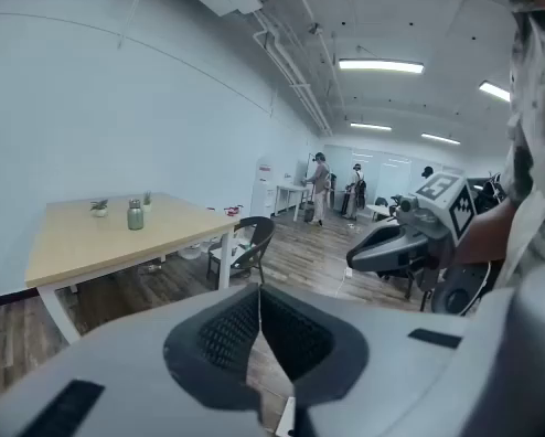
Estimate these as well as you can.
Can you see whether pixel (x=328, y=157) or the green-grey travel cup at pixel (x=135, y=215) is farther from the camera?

Pixel (x=328, y=157), it's more distant.

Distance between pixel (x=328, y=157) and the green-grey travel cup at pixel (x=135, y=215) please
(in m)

I'd say 6.29 m.

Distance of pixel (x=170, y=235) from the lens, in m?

About 0.68 m.

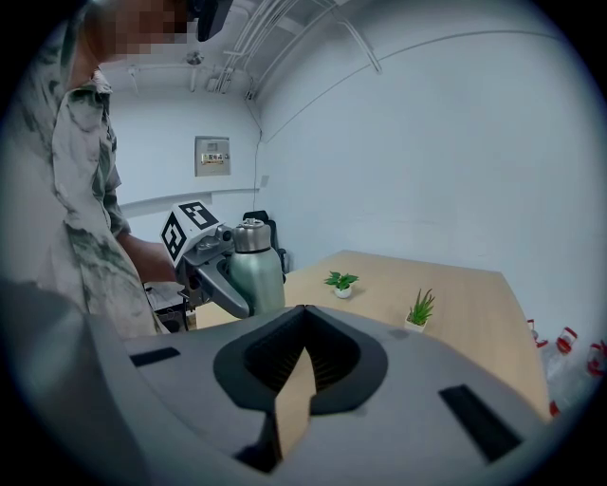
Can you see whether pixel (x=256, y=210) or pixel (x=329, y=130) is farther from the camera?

Pixel (x=256, y=210), it's more distant.

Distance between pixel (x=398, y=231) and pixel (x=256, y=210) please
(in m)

I'd say 1.89 m.

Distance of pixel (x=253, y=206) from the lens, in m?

About 2.08 m.

